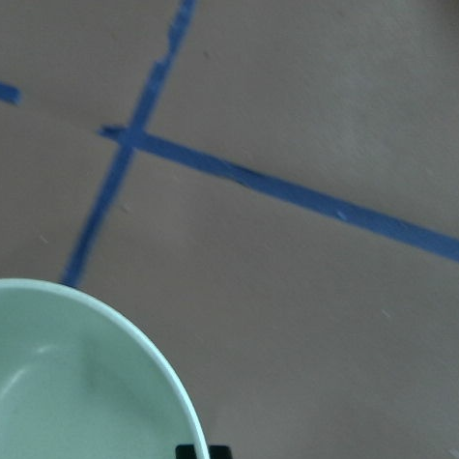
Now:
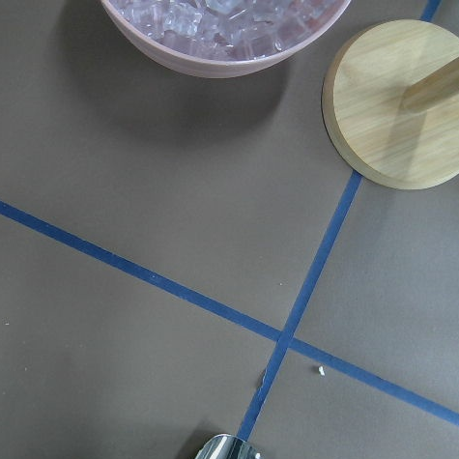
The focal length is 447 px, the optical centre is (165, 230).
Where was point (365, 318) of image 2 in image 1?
out of view
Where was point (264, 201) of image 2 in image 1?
out of view
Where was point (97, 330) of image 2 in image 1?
out of view
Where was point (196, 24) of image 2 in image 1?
out of view
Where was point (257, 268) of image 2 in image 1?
out of view
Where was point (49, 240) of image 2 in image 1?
out of view
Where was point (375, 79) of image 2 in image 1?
out of view
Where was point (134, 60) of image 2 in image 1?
out of view
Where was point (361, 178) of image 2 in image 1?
out of view
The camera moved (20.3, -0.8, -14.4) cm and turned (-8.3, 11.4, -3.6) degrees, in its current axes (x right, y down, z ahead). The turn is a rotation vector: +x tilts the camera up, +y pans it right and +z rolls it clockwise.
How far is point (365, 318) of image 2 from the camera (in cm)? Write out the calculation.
Match in image 1: out of view, so can't triangulate
Depth ≈ 38.1 cm
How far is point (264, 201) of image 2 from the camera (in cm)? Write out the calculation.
Match in image 1: out of view, so can't triangulate
Depth ≈ 38.3 cm
